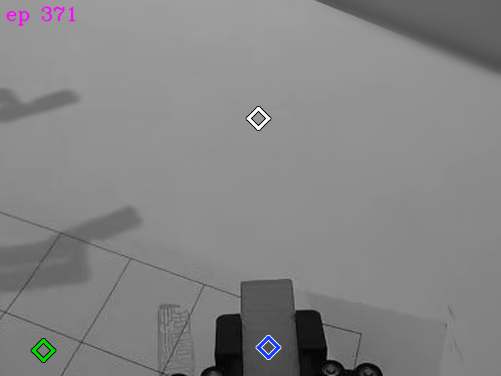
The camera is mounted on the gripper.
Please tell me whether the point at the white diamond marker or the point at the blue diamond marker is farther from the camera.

the point at the white diamond marker

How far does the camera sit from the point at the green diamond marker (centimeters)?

19.2 cm

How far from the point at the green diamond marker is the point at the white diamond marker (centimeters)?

13.8 cm

